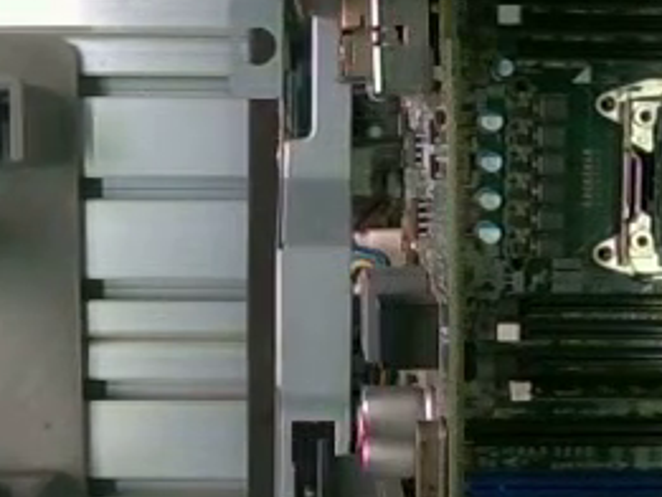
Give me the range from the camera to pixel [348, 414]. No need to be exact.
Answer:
226 millimeters
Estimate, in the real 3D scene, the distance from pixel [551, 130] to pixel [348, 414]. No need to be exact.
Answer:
181 millimeters
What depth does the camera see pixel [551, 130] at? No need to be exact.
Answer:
369 millimeters
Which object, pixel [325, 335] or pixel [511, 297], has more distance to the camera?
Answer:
pixel [511, 297]
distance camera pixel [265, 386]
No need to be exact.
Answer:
378 millimeters
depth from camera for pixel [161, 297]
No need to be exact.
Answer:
393 millimeters
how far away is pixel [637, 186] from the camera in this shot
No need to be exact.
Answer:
370 millimeters
